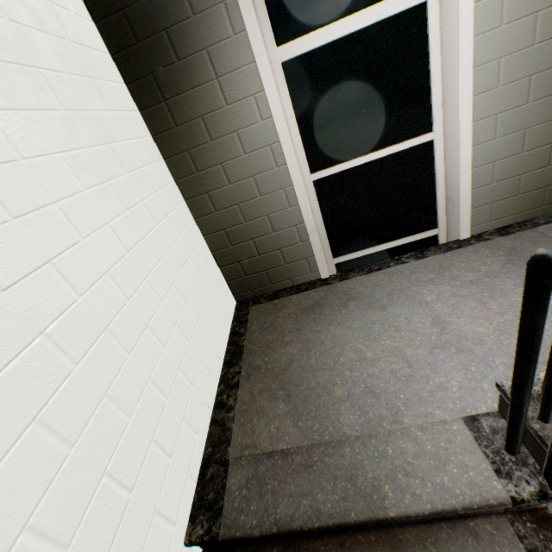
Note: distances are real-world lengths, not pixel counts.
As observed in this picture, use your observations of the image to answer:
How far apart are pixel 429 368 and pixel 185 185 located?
2.13m

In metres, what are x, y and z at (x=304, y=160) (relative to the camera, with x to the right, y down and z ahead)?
(0.23, -0.95, 2.27)

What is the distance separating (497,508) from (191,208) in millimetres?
2462

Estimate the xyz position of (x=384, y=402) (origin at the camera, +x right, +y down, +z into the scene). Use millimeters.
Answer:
(571, 667, 1457)

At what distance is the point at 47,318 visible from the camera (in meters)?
0.94

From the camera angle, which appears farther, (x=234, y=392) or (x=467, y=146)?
(x=467, y=146)

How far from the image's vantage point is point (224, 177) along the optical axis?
2.19 m

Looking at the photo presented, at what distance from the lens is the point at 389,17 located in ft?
6.05

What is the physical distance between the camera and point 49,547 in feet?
2.51

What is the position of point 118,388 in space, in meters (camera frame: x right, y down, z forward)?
(-0.65, 0.46, 1.13)

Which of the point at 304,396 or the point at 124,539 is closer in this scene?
the point at 124,539

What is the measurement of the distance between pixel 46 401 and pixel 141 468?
20.2 inches

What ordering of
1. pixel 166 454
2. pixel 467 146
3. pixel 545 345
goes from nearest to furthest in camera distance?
pixel 166 454, pixel 545 345, pixel 467 146

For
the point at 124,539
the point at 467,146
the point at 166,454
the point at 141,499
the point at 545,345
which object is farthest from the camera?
the point at 467,146

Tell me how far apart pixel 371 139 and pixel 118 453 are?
252 cm

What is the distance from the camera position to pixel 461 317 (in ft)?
5.70

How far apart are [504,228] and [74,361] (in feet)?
10.1

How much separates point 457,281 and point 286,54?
2.02 m

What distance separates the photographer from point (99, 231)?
1276 millimetres

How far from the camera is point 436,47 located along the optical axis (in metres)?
1.90

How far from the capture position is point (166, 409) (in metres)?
1.38

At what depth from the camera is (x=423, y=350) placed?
1.64 metres
